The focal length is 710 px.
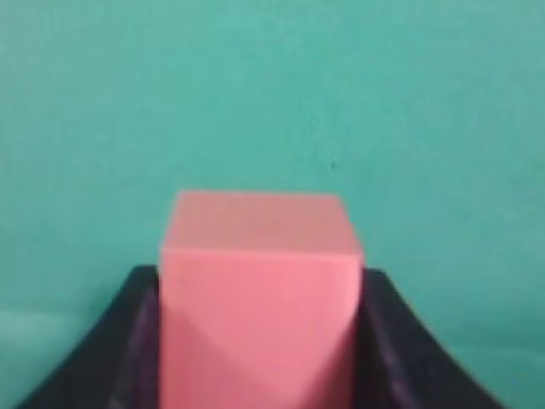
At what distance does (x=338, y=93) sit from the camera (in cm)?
21.1

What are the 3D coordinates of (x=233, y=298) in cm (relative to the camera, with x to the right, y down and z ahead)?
(-0.6, 1.5, 11.4)

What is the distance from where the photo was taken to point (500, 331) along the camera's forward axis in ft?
0.326

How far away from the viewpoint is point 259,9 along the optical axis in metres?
0.207

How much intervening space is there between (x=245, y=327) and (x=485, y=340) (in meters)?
0.036

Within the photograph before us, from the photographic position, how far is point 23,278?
0.679 ft

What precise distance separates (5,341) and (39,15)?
5.33 inches

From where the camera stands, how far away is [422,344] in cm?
10.4

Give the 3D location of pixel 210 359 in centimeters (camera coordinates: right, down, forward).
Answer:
(-1.0, 2.4, 11.4)

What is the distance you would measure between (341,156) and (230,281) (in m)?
0.106

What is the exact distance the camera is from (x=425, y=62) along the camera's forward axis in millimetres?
212

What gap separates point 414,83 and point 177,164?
75 mm

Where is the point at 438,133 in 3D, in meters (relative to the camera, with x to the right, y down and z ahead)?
(0.050, -0.021, 0.214)

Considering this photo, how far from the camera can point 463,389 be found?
96 mm

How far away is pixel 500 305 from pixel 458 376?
0.128 m

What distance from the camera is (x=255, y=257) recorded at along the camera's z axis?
0.113 m

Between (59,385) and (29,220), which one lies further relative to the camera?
(29,220)

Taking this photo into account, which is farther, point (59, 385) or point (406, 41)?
point (406, 41)

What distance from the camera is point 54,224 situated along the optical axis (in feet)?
0.678

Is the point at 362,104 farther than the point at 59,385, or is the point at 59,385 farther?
the point at 362,104

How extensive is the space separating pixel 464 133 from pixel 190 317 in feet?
0.425
